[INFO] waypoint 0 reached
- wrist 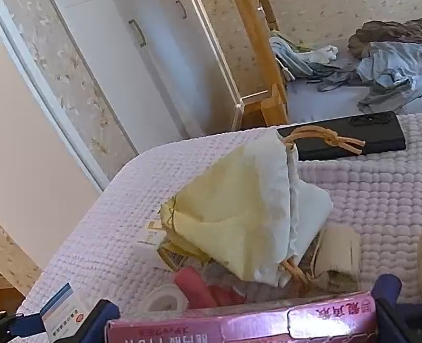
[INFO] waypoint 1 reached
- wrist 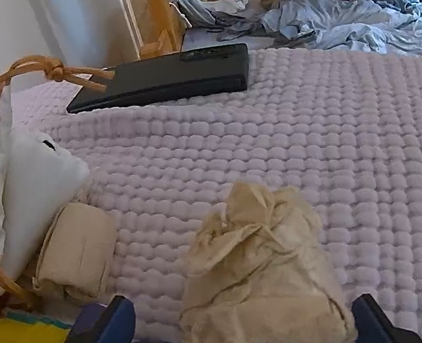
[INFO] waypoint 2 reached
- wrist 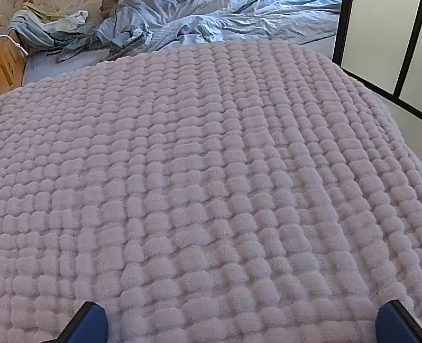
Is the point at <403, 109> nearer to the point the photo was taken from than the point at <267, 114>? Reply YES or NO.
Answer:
NO
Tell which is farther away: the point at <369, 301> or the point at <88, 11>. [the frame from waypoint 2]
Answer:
point at <88, 11>
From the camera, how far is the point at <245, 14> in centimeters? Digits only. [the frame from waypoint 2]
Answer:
126.4
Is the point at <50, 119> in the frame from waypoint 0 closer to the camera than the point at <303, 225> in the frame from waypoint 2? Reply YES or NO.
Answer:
NO
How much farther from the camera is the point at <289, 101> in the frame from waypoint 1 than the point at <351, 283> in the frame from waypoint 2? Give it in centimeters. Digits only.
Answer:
11.8
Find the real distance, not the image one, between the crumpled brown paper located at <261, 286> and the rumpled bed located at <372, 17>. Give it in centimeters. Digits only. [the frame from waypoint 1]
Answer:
155.9
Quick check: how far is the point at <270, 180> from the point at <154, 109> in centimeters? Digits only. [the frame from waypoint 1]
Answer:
10.8
